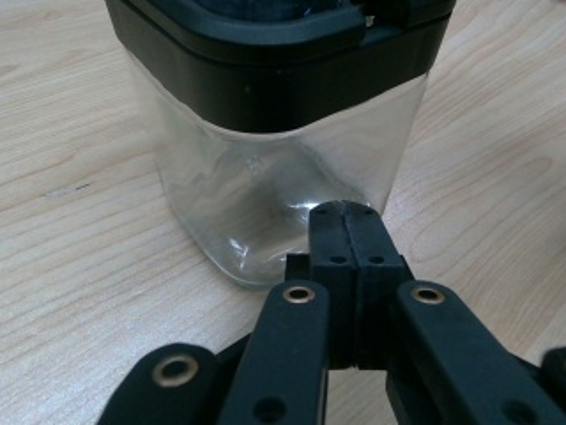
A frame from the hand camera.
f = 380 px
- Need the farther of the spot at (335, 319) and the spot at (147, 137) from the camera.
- The spot at (147, 137).
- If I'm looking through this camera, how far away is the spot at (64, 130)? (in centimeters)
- 18.7cm.
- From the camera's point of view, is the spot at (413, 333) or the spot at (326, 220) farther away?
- The spot at (326, 220).
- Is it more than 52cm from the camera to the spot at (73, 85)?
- No.
